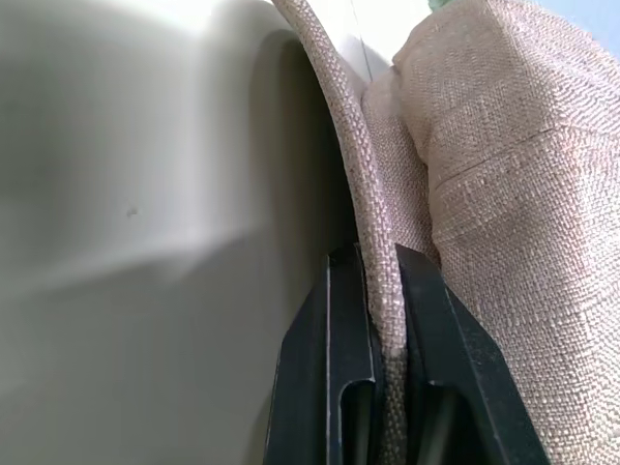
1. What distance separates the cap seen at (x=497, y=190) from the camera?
~8.7 centimetres.
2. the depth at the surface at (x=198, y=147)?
~10.2 centimetres.
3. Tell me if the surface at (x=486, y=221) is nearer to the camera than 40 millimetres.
No.
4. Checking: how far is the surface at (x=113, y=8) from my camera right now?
~9.4 centimetres.
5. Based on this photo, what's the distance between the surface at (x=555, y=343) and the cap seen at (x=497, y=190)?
~3.3 centimetres.
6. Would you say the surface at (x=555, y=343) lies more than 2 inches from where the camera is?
Yes.
